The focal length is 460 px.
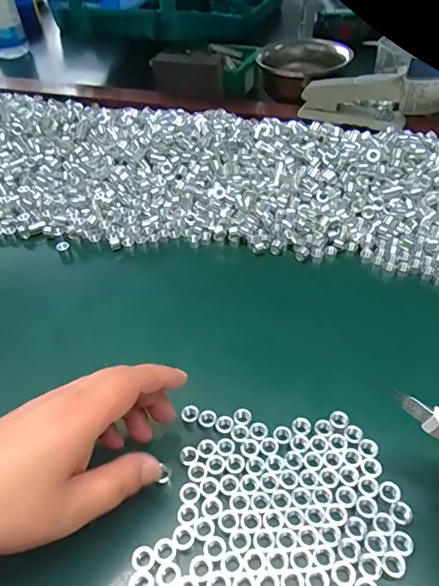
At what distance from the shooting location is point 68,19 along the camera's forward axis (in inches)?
30.21

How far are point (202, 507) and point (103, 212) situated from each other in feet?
1.043

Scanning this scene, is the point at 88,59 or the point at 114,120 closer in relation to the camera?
the point at 114,120

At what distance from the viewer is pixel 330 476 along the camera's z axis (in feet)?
0.896

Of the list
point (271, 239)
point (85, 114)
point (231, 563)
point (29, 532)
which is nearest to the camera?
point (29, 532)

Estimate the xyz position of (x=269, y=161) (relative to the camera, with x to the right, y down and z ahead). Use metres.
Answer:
(0.052, -0.136, 0.473)

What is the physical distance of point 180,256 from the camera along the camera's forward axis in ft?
1.460

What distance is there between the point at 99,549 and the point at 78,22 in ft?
2.667

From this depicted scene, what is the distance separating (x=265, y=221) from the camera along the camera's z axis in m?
0.447

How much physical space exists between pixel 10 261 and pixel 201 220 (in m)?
0.193

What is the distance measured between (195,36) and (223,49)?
1.95 inches

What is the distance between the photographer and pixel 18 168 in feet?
1.686

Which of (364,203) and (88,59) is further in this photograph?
(88,59)

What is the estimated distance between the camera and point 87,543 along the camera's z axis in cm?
26.2

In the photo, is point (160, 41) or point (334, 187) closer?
point (334, 187)

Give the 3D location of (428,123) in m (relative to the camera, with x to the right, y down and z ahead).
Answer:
(0.267, -0.216, 0.582)

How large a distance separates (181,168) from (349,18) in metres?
0.508

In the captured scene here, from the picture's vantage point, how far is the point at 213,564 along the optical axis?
243mm

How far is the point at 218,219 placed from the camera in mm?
452

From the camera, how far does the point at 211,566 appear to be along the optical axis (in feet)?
0.795

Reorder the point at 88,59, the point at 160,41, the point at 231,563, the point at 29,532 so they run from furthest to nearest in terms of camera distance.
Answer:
the point at 88,59 > the point at 160,41 > the point at 231,563 > the point at 29,532

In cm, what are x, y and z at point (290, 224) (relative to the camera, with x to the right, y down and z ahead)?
(6.9, -6.7, 44.3)

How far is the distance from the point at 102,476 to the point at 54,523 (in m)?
0.030
